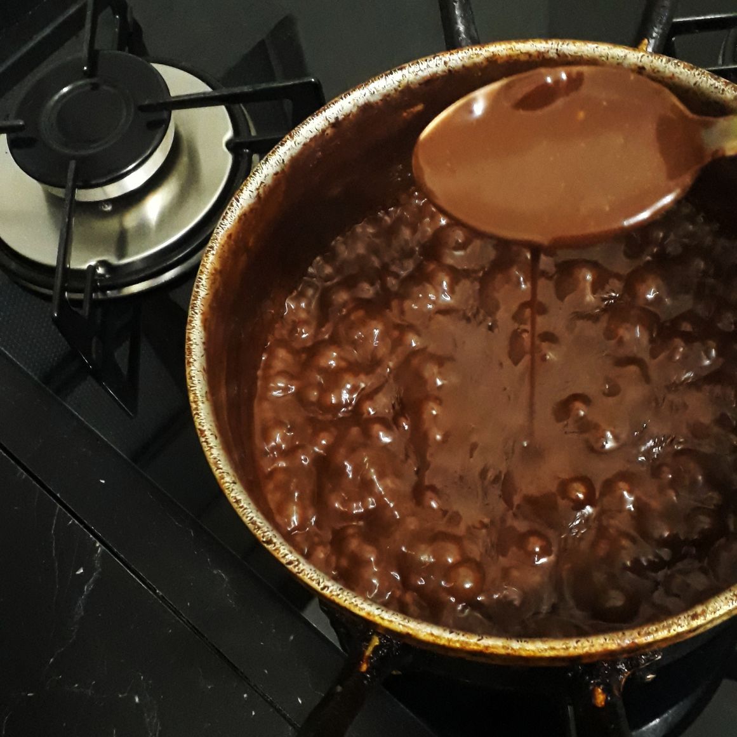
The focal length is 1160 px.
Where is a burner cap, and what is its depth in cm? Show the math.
Location: (90, 120)
Endpoints: (13, 157), (165, 85)
Apparent size = √((165 − 13)² + (157 − 85)²) = 168 px
Real size ≈ 6.4 cm
Depth = focal length × real size / apparent size = 1160 × 6.4 / 168 = 44.2 cm
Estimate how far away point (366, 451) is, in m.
0.403
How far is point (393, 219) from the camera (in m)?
0.453
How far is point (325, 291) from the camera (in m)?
0.440
